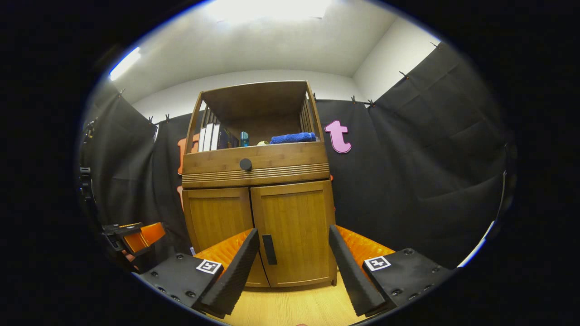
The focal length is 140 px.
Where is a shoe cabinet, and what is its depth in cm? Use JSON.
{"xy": [256, 190], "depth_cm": 47.8}
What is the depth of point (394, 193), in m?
0.863
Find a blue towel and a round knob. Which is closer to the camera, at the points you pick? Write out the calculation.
Blue towel: pixel (292, 137), depth ≈ 59.6 cm
Round knob: pixel (245, 164), depth ≈ 46.9 cm
Compare the depths: 46.9 < 59.6
Answer: round knob
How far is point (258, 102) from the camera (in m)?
0.795
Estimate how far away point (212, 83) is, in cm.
154.2
